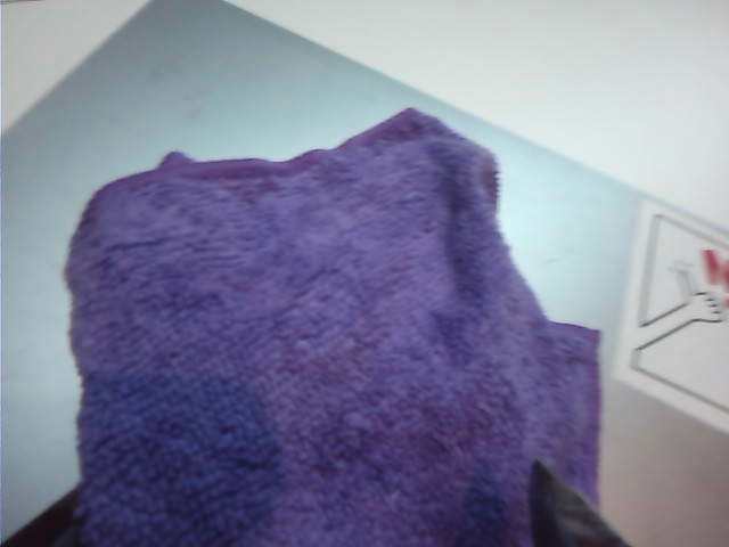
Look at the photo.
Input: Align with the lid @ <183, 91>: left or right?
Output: Left for the lid @ <183, 91>.
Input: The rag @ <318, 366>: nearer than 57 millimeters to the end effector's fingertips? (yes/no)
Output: yes
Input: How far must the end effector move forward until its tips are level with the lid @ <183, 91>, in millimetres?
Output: I'd say 148 millimeters.
